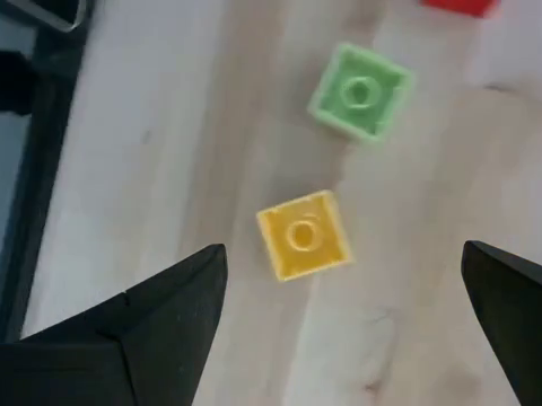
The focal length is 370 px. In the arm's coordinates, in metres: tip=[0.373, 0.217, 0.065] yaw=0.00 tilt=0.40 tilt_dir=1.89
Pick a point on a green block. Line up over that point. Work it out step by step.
Green block: pixel (364, 86)
Going straight down, the gripper lands at: (359, 241)
Gap right in the picture ≈ 0.002 m
Gap up in the picture ≈ 0.068 m
Picture right, in the arm's axes = (cos(yaw), sin(yaw)) = (cos(0.00), sin(0.00)) = (1.000, 0.000)
Picture up, in the arm's axes = (-sin(yaw), cos(yaw)) = (0.000, 1.000)
Move = gap right * picture right + gap up * picture up = 0.002 * (1.000, 0.000) + 0.068 * (0.000, 1.000) = (0.002, 0.068) m
New position = tip + move = (0.373, 0.217) + (0.002, 0.068) = (0.375, 0.285) m
Length of the move = sqrt(0.002^2 + 0.068^2) = 0.068 m
Already lined up (within 0.02 m)? 0.068 >= 0.02, so no
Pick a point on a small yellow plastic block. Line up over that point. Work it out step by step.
Small yellow plastic block: pixel (304, 236)
Going straight down, the gripper lands at: (359, 241)
Gap right in the picture ≈ -0.023 m
Gap up in the picture ≈ 0.004 m
Picture right, in the arm's axes = (cos(yaw), sin(yaw)) = (cos(0.00), sin(0.00)) = (1.000, 0.000)
Picture up, in the arm's axes = (-sin(yaw), cos(yaw)) = (0.000, 1.000)
Move = gap right * picture right + gap up * picture up = -0.023 * (1.000, 0.000) + 0.004 * (0.000, 1.000) = (-0.023, 0.004) m
New position = tip + move = (0.373, 0.217) + (-0.023, 0.004) = (0.350, 0.221) m
Length of the move = sqrt((-0.023)^2 + 0.004^2) = 0.023 m
Already lined up (within 0.02 m)? 0.023 >= 0.02, so no
